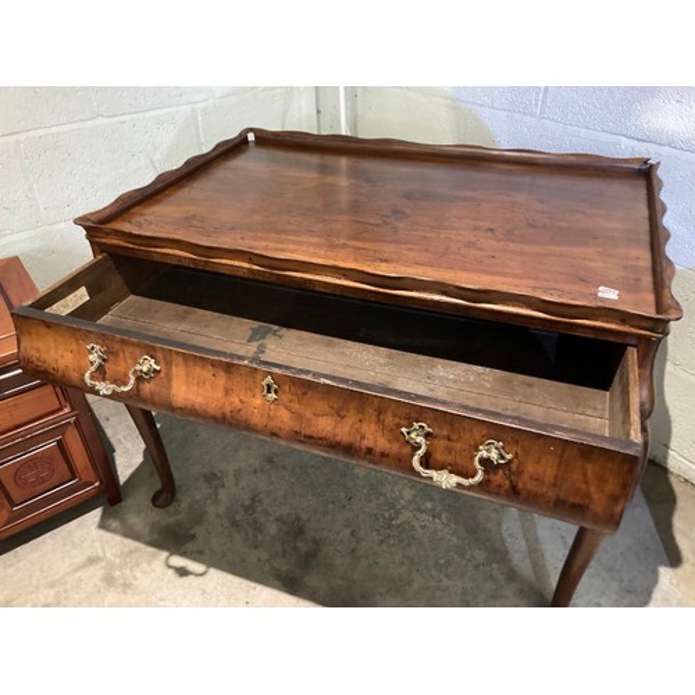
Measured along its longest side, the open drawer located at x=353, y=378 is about 71.6 cm.
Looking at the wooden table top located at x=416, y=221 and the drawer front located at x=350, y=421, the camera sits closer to the drawer front.
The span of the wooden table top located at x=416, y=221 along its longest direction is 71.4 cm.
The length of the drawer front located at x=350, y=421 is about 65.9 cm.
